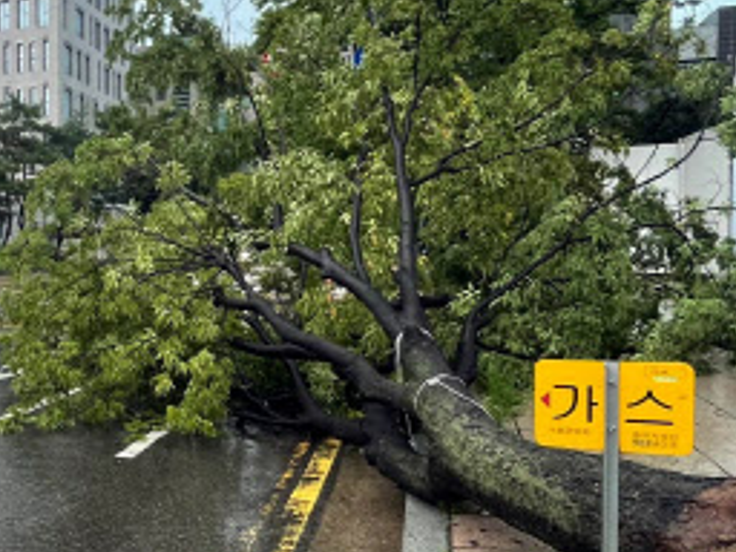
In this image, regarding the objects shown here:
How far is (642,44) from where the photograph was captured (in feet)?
42.6

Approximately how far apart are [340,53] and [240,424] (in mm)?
5295

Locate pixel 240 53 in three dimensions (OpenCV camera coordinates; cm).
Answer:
(-182, -309, 1249)

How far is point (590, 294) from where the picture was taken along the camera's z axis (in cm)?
894

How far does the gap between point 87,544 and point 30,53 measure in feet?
259

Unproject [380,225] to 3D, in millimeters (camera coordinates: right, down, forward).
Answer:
(52, -458, 8528)

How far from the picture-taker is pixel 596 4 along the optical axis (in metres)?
19.3

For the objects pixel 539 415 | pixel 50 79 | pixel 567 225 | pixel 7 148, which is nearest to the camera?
pixel 539 415

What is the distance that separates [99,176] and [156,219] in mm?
1017

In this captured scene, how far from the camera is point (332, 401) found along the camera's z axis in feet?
28.6

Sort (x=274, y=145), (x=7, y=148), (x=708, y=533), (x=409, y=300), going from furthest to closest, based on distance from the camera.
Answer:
(x=7, y=148) > (x=274, y=145) > (x=409, y=300) > (x=708, y=533)

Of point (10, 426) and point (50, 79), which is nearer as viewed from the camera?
point (10, 426)

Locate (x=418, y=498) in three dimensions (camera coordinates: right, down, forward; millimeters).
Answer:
(314, 1597, 6595)

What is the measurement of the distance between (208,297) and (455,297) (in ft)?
7.16

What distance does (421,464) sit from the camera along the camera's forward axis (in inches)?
263

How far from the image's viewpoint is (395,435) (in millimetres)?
7225

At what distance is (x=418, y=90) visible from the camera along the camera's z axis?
29.2 feet

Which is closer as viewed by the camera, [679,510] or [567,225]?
[679,510]

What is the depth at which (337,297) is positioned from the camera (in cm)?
873

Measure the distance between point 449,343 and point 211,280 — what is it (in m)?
2.74

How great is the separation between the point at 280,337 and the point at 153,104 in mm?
9490

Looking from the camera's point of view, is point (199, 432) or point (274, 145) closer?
point (199, 432)

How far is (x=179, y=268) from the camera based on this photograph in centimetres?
790
